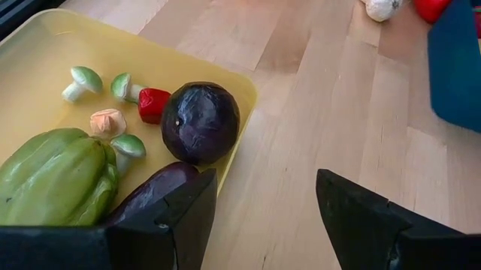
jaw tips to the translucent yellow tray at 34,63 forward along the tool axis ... 152 millimetres.
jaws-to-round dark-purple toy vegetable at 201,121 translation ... 41 millimetres left, then 6 millimetres up, then 73 millimetres forward.
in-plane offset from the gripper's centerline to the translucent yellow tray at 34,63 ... 218 millimetres left, then 43 millimetres up.
